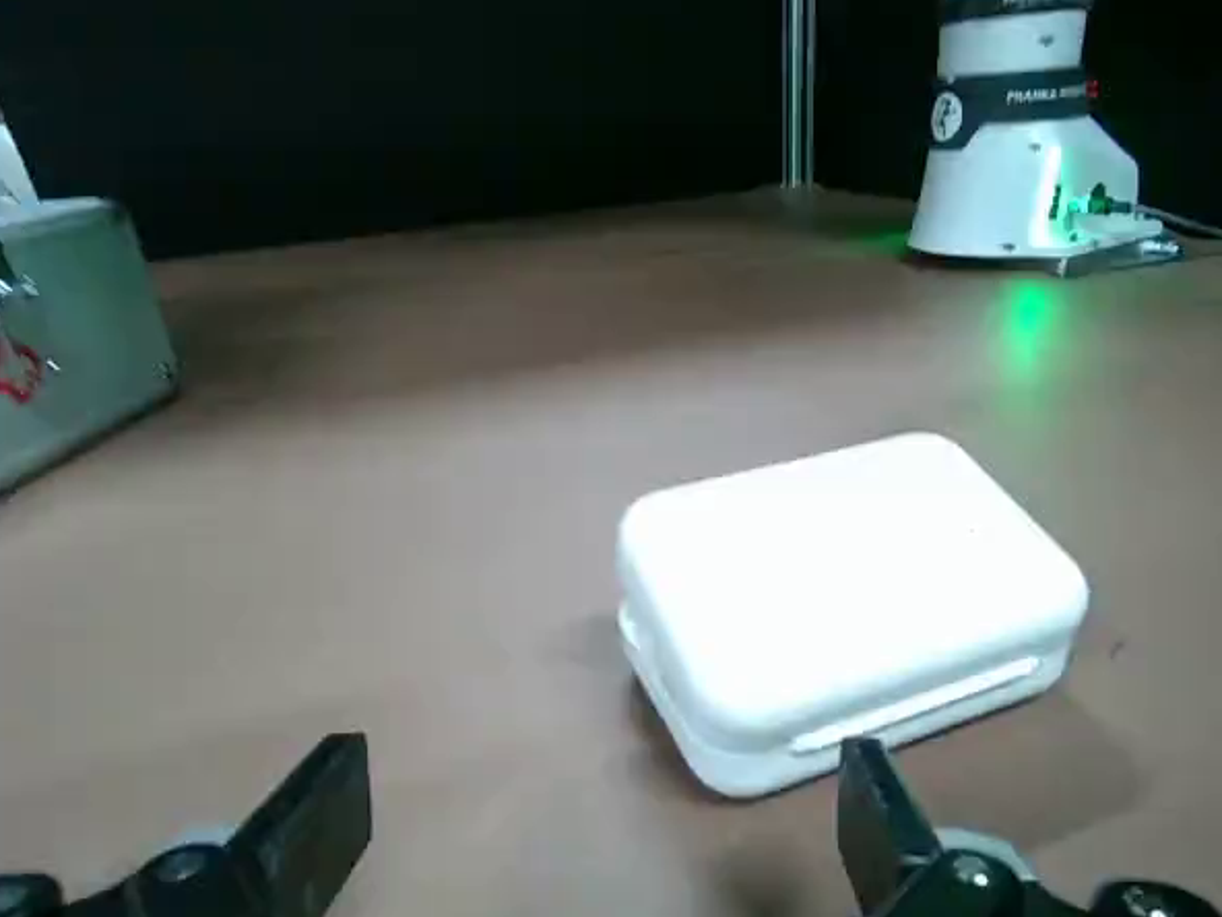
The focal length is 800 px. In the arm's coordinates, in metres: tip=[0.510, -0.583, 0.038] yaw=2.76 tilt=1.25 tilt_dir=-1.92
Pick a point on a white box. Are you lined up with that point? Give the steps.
White box: pixel (824, 599)
Spot straight below the gripper: (629, 882)
Gap right in the picture: about 0.048 m
Gap up in the picture: about 0.040 m
Picture right, in the arm's axes = (cos(yaw), sin(yaw)) = (cos(2.76), sin(2.76)) = (-0.928, 0.372)
Picture up, in the arm's axes = (-sin(yaw), cos(yaw)) = (-0.372, -0.928)
Move = gap right * picture right + gap up * picture up = 0.048 * (-0.928, 0.372) + 0.040 * (-0.372, -0.928) = (-0.059, -0.019) m
Target = tip + move = (0.510, -0.583) + (-0.059, -0.019) = (0.451, -0.602) m
Length of the move = sqrt((-0.059)^2 + (-0.019)^2) = 0.062 m
Lined up (within 0.02 m)? 0.062 >= 0.02, so no
